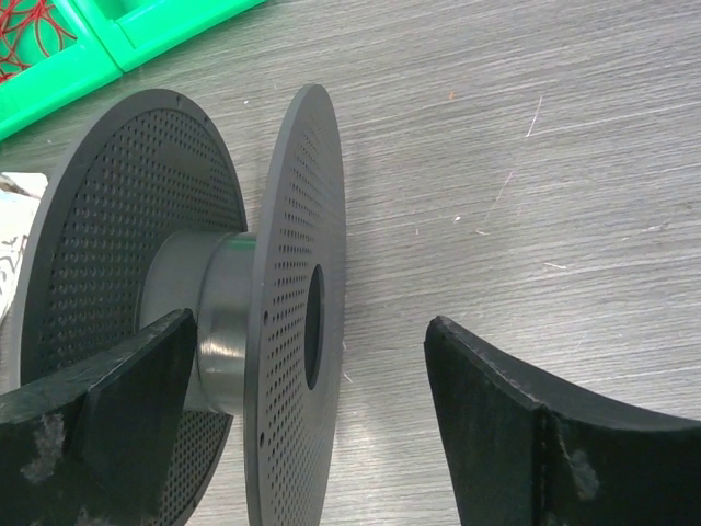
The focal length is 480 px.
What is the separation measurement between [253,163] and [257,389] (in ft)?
0.77

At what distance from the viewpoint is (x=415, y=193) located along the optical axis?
313mm

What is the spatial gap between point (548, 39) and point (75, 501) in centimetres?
34.9

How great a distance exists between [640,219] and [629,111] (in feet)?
0.23

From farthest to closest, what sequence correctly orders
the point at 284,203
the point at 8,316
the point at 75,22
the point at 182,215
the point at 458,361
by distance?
the point at 8,316 > the point at 75,22 > the point at 182,215 > the point at 284,203 > the point at 458,361

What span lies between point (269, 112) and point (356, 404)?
0.21 metres

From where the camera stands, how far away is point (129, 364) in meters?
0.10

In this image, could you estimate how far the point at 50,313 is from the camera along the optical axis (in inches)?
5.05

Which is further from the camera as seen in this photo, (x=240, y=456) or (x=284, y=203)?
(x=240, y=456)

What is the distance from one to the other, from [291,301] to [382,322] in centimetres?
16.2

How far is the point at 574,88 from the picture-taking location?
311 mm

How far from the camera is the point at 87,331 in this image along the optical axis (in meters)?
0.14

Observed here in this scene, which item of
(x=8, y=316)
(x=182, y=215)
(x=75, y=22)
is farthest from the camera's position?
(x=8, y=316)

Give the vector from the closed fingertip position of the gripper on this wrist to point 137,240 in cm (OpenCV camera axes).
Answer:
(-6.5, -2.8, 2.1)

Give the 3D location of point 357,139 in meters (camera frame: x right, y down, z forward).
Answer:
(0.004, -0.083, 0.320)

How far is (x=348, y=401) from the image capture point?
0.30 meters

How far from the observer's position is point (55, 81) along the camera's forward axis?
0.990ft

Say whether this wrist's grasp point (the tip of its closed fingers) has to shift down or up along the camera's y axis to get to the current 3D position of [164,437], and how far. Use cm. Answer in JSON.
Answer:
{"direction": "down", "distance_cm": 2.6}

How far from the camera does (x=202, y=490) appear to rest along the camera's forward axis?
22.8cm

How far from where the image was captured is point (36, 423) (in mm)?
64

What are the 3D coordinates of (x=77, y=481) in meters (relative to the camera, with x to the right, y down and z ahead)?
(-0.046, 0.037, 0.075)

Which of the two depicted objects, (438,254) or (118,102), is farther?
(438,254)

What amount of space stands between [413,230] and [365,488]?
0.544ft

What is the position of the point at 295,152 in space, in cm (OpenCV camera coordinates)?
(-1.8, -3.6, 15.3)

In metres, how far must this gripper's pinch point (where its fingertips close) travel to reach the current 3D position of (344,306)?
0.15

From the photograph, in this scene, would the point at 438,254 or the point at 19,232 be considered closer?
the point at 438,254

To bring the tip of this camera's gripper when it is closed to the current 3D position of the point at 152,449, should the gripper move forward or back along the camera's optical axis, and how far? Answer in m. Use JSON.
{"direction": "back", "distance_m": 0.037}
